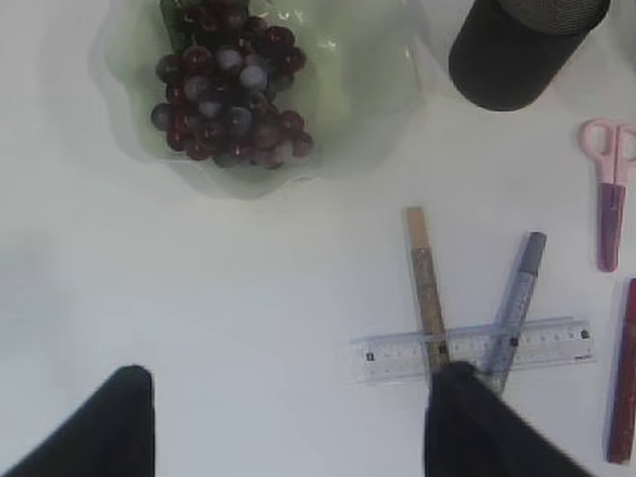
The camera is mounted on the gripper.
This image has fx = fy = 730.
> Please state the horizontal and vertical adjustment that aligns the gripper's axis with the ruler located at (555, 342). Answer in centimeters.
Shift 18.7 cm right and 18.6 cm down.
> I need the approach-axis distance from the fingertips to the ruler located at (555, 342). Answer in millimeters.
About 343 mm, forward only.
